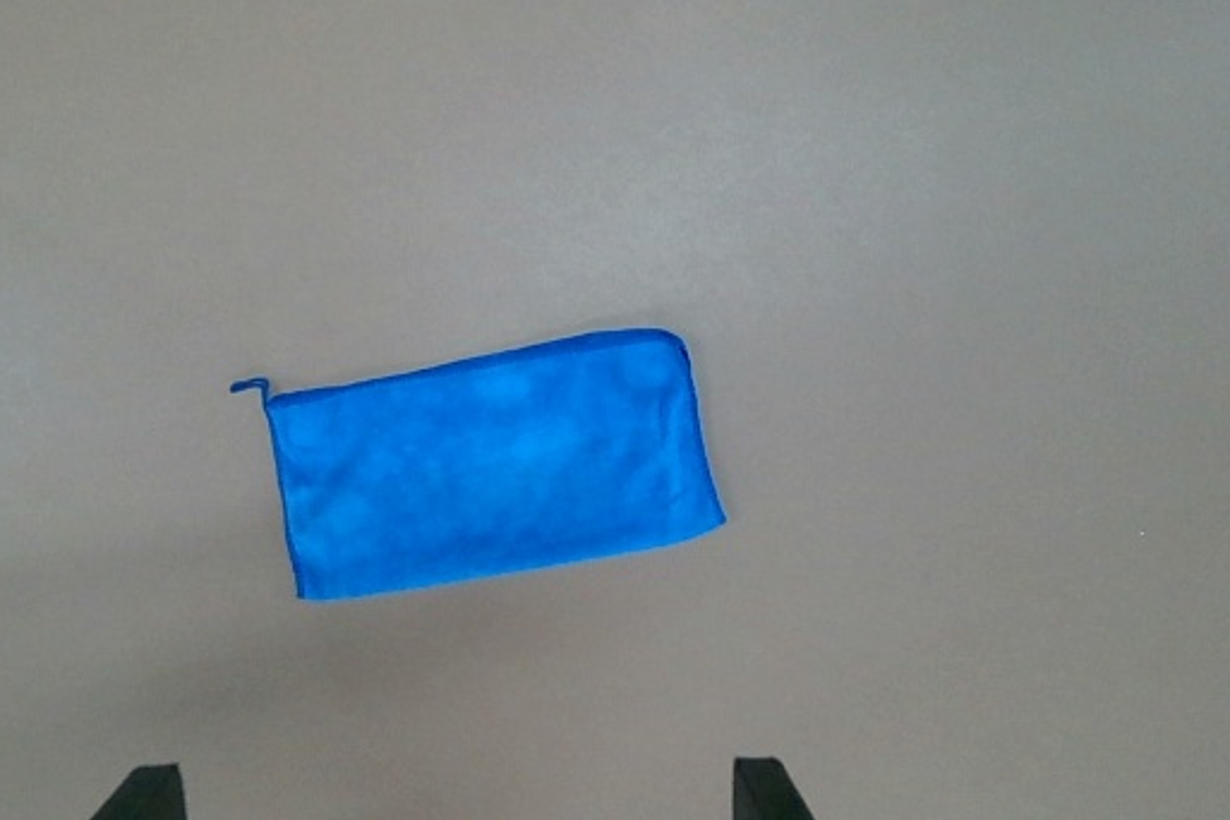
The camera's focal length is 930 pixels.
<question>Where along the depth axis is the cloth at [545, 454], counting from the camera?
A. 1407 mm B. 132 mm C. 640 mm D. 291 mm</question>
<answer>C</answer>
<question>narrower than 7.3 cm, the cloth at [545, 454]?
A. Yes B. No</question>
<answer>B</answer>
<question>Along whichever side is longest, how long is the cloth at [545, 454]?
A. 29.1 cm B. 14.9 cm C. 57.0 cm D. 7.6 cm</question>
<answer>A</answer>
